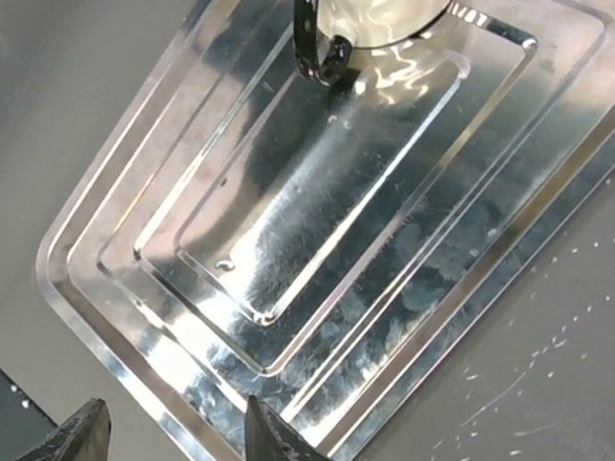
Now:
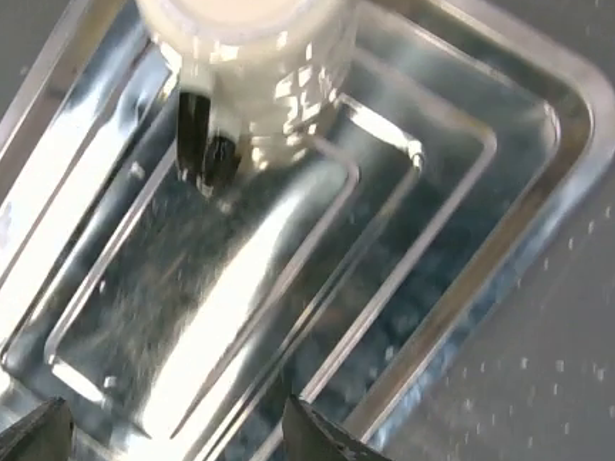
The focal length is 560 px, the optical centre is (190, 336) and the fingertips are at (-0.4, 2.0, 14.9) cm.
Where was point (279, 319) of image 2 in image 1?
[382, 205]
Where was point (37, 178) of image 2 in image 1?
[188, 94]
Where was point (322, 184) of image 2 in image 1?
[433, 79]
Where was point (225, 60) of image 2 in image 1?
out of view
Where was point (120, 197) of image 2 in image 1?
[252, 107]
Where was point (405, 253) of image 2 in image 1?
[511, 138]
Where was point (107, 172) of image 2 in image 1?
[245, 87]
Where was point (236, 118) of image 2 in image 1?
[351, 16]
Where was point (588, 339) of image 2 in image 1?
out of view
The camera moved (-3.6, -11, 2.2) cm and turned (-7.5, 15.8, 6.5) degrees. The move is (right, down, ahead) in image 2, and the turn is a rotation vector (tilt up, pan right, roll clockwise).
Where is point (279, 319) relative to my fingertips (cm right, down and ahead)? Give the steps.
Same point in image 1: (382, 205)
Lens distortion: small
With the camera's turn undone = (382, 205) rotated by (7.5, -15.8, -6.5) degrees = (205, 121)
Disparity in y = 121 - 319 = -198 px
Pixels from centre = 121 - 336 = -215 px
Depth = (focal length * move down - pixels from centre * move ahead) / disparity = (560 * (-11) - (-215) * 2.2) / (-198) = (-6160 - (-473)) / (-198) = -5687 / (-198) = 28.7 cm
Right of the camera = (x - centre x) * depth / focal length = (279 - 190) * 28.7 / 560 = 4.6 cm
Down from the camera = (y - centre y) * depth / focal length = (319 - 336) * 28.7 / 560 = -0.9 cm
From the fingertips = (right, down, depth) - fingertips = (4.6, -0.9, 28.7) - (-0.4, 2.0, 14.9) = (5.0, -2.9, 13.8) cm
Is that point where the fingertips would close? no
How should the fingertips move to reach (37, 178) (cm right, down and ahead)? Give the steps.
Same point in image 1: (188, 94)
Lens distortion: small
With the camera's turn undone = (188, 94) rotated by (7.5, -15.8, -6.5) degrees = (-13, -3)
Disparity in y = -3 - 178 = -181 px
Pixels from centre = -3 - 336 = -339 px
Depth = (focal length * move down - pixels from centre * move ahead) / disparity = (560 * (-11) - (-339) * 2.2) / (-181) = (-6160 - (-745.8)) / (-181) = -5414.2 / (-181) = 29.9 cm
Right of the camera = (x - centre x) * depth / focal length = (37 - 190) * 29.9 / 560 = -8.2 cm
Down from the camera = (y - centre y) * depth / focal length = (178 - 336) * 29.9 / 560 = -8.4 cm
From the fingertips = (right, down, depth) - fingertips = (-8.2, -8.4, 29.9) - (-0.4, 2.0, 14.9) = (-7.8, -10.4, 15.0) cm
Is that point where the fingertips would close? no
